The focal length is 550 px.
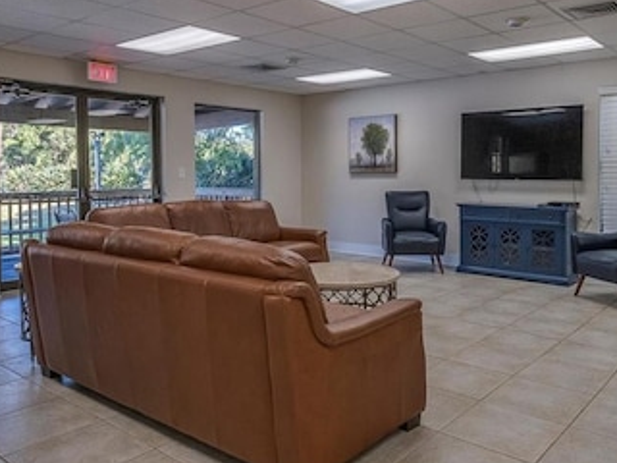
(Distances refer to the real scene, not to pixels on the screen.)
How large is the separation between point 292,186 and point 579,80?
447 cm

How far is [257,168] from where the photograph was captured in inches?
321

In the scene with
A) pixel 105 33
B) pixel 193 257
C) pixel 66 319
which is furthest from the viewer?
pixel 105 33

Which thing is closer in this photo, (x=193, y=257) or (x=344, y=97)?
(x=193, y=257)

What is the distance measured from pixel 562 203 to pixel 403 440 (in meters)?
4.31

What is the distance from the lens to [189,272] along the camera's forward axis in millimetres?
2368

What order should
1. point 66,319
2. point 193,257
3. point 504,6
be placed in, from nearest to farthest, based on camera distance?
point 193,257 → point 66,319 → point 504,6

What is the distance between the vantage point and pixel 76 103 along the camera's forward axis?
624 cm

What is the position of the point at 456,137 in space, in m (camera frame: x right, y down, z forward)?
(1.93, -1.23, 6.91)

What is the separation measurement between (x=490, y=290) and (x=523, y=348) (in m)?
1.84

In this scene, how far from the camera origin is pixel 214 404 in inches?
93.8

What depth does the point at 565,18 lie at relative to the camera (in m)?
4.14

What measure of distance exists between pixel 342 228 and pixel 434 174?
181 centimetres

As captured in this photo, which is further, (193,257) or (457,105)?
(457,105)

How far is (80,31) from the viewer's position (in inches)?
189

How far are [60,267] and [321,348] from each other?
1744 mm

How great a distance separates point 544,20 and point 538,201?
2.60 metres

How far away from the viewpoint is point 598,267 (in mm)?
4929

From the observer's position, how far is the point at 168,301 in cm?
245

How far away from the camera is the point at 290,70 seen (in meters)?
6.45

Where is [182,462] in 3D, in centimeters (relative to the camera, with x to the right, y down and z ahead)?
(-54, 98, 252)

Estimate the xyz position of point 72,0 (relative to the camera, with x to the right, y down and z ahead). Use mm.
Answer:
(-1683, -1664, 3912)

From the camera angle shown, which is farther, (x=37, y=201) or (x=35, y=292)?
(x=37, y=201)
